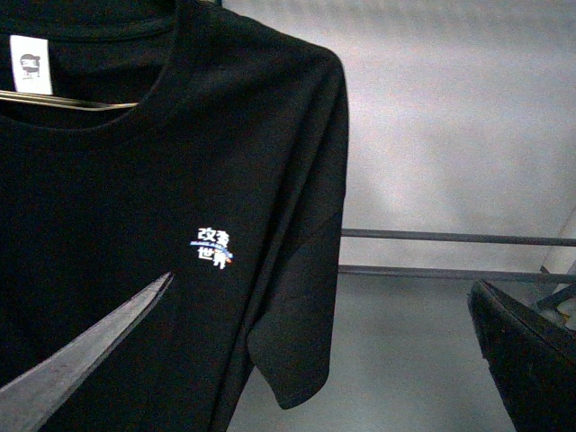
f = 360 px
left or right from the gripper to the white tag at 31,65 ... left
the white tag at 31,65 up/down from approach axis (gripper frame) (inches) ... 1.5 up
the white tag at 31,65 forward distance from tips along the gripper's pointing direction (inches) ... 7.3
